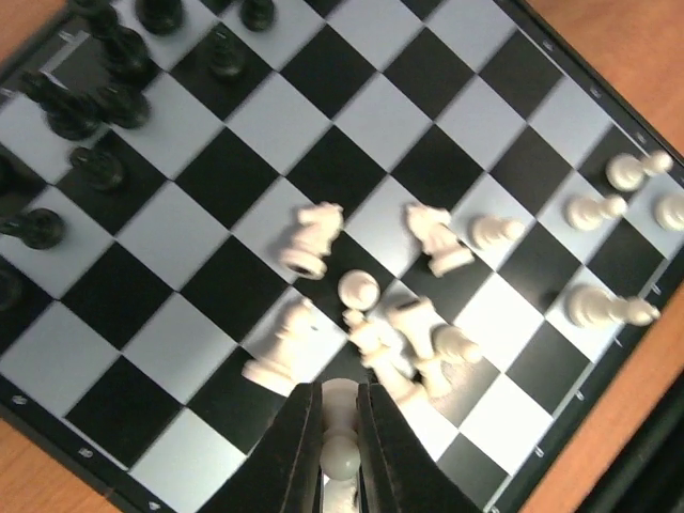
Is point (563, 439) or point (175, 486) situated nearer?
point (175, 486)

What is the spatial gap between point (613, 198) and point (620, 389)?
0.104 metres

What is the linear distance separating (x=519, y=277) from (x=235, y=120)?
0.141 metres

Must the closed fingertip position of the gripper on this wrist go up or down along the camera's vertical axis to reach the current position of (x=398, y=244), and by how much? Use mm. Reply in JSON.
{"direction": "up", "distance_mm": 40}

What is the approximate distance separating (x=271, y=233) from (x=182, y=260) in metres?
0.037

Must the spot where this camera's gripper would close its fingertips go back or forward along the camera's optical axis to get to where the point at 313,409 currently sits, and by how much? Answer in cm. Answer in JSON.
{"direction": "back", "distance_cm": 1.7}

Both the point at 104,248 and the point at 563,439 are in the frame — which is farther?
the point at 563,439

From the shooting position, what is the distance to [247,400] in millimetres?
167

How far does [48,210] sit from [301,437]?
0.145 metres

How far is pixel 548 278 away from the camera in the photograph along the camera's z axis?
7.43 inches

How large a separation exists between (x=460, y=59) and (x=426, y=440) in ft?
0.554

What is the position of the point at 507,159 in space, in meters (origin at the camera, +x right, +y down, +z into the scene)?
(0.076, -0.045, 0.188)

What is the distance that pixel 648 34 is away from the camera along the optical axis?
0.222 meters

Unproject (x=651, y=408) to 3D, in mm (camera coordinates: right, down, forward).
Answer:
(161, 77, 212)

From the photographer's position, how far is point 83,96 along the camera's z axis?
6.19 inches

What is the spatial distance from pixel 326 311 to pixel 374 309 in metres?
0.020

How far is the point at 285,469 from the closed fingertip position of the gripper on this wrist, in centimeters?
3.9

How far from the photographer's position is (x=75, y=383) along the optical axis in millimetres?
159

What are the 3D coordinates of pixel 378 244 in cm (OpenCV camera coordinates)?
(1.7, -0.6, 17.8)

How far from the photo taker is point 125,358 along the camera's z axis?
0.531ft

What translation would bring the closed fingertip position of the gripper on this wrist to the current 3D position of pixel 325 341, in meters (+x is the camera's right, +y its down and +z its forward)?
(-0.006, 0.000, 0.077)

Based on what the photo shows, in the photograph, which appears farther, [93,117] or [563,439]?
[563,439]

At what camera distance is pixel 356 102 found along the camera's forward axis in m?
0.179

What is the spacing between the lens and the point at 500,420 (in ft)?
0.598

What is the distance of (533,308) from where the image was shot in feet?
0.613
